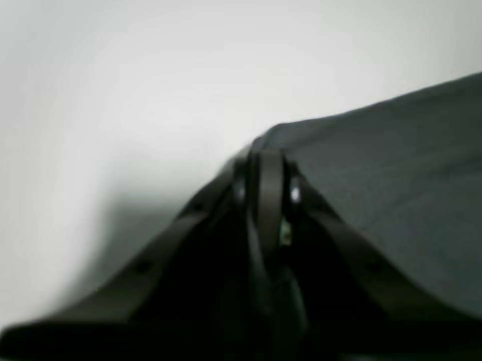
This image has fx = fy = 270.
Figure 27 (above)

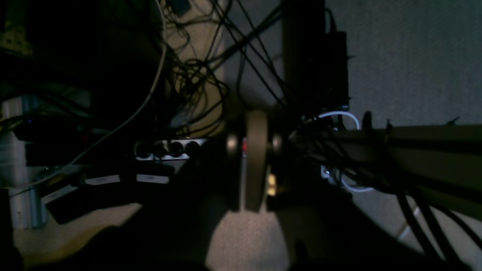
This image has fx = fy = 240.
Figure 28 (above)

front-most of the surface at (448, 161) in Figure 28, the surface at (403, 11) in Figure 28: surface at (448, 161) in Figure 28
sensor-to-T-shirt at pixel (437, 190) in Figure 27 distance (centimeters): 16
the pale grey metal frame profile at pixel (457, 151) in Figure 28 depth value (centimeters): 15
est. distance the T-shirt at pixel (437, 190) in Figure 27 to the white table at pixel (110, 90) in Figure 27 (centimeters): 20
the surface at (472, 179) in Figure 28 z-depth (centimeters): 14
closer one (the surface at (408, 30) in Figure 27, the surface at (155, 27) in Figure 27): surface at (155, 27) in Figure 27
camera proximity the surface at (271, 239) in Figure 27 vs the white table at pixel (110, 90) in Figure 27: surface at (271, 239) in Figure 27
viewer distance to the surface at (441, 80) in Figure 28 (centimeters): 62
